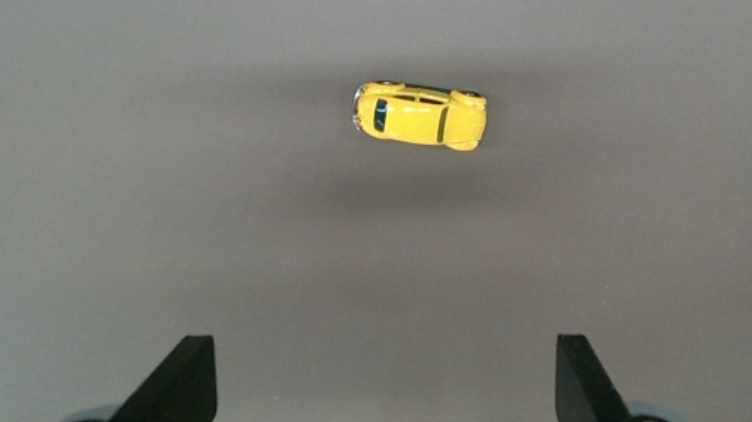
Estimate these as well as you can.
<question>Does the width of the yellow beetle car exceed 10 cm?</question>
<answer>No</answer>
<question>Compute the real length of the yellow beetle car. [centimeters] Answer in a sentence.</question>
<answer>Based on the photo, the length of the yellow beetle car is estimated at 10.7 cm.</answer>
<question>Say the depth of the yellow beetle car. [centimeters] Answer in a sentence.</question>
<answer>Measured from the camera, the yellow beetle car is 45.4 cm away.</answer>
